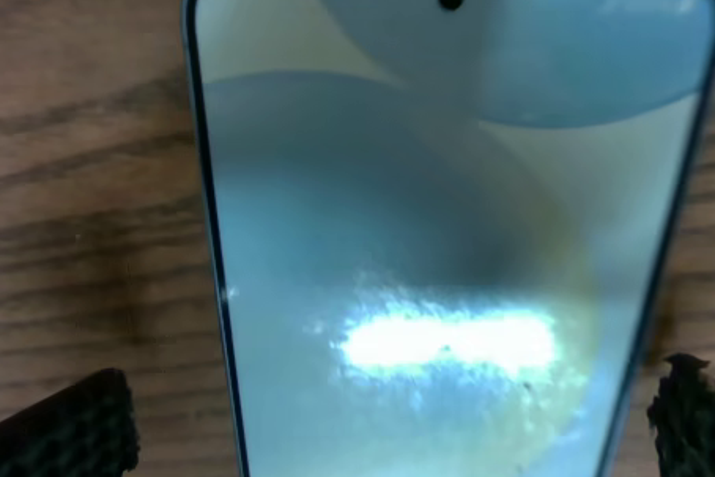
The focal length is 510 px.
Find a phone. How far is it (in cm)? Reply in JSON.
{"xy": [449, 99], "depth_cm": 7.4}
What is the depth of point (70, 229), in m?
0.10
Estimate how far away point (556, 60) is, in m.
0.07
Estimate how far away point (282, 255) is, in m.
0.09
